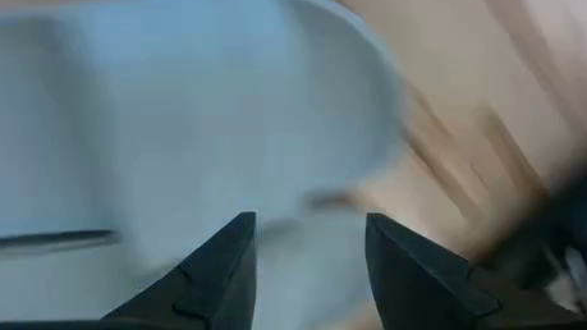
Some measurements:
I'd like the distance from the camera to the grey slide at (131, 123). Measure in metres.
0.190 metres

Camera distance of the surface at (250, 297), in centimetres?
9.0 centimetres

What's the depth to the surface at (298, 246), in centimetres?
25.7 centimetres

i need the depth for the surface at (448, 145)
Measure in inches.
10.1 inches

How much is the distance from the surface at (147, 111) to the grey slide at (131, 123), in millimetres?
9 millimetres

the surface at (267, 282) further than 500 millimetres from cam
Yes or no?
no

